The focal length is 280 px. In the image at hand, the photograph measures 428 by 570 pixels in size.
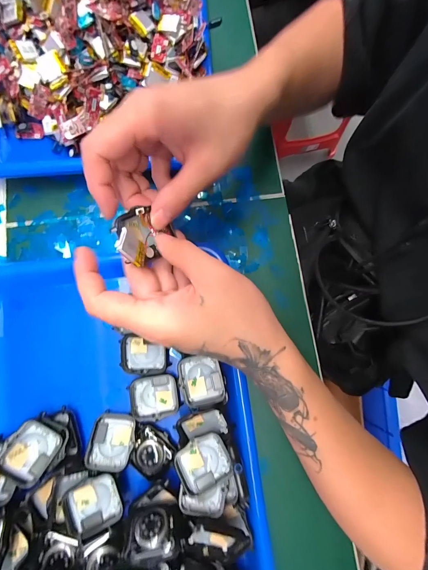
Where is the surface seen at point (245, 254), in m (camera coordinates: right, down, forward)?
(0.035, -0.033, 0.299)

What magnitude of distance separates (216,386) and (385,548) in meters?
0.17

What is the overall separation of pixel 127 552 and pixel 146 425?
0.08 meters

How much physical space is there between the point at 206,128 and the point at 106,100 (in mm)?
158

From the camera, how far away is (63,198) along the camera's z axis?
302mm

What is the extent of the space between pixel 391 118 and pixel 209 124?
0.19 m

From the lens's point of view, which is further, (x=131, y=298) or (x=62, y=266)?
(x=62, y=266)

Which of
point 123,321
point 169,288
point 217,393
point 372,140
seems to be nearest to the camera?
point 123,321

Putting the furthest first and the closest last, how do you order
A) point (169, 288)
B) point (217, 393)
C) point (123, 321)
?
point (217, 393) > point (169, 288) > point (123, 321)

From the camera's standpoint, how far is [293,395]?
18.5cm

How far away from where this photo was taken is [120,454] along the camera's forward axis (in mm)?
243

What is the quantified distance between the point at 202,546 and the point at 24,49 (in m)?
0.47

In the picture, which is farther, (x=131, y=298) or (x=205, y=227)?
(x=205, y=227)

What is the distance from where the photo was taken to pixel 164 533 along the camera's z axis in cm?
21.3

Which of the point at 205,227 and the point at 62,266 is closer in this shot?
the point at 62,266

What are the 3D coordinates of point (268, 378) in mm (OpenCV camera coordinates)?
(36, 62, 186)

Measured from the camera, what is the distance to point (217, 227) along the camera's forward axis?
0.30m

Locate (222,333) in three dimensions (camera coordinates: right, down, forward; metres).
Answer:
(0.006, 0.030, 0.172)

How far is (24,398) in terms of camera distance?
0.26 metres

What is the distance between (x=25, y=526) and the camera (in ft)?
0.75

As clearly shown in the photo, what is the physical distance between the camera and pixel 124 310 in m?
0.17

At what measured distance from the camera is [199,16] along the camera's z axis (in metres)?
0.29

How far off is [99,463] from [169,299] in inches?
6.68
